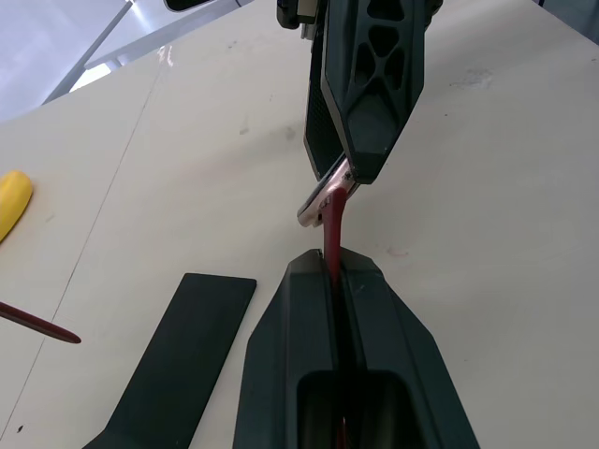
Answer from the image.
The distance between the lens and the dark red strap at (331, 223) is 92 millimetres.
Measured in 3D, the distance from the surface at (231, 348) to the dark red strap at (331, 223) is 133 millimetres.
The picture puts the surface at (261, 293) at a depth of 211 millimetres.
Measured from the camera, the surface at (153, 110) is 435 millimetres away.
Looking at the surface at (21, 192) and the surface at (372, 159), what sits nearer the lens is the surface at (372, 159).
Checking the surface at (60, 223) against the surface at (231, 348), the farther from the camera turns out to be the surface at (60, 223).
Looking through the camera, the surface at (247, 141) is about 309 millimetres away.
